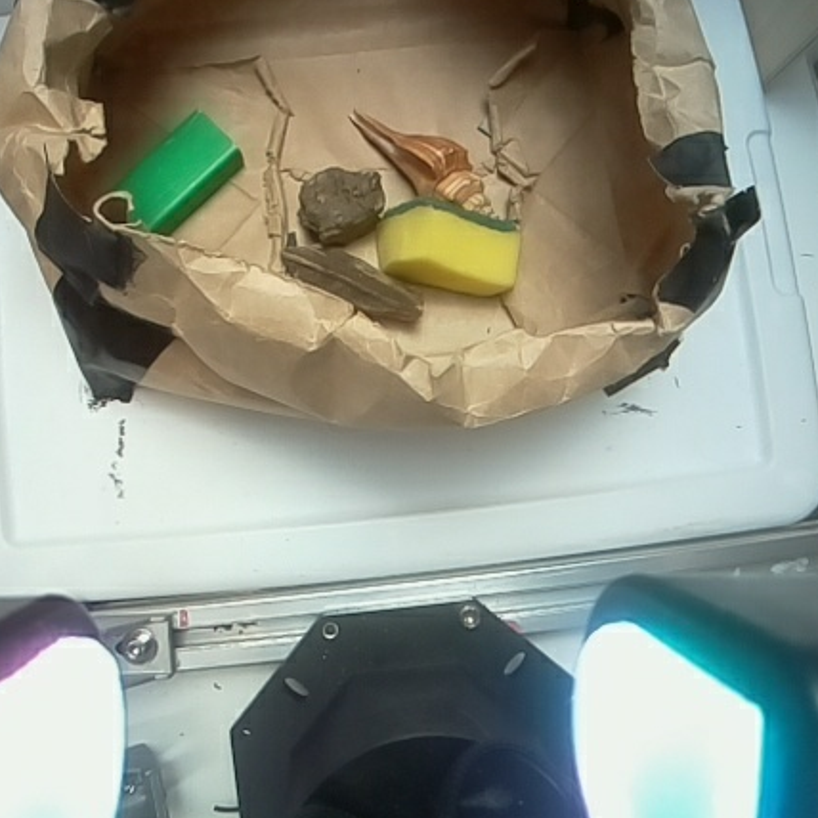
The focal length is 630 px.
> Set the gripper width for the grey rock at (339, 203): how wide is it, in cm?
3.8 centimetres.
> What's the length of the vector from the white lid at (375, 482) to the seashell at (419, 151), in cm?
14.8 centimetres.
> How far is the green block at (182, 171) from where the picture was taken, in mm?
284 millimetres.
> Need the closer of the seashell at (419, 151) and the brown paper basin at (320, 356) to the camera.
The brown paper basin.
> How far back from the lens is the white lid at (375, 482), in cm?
28.8 centimetres.
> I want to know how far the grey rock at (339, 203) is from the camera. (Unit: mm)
275 millimetres.
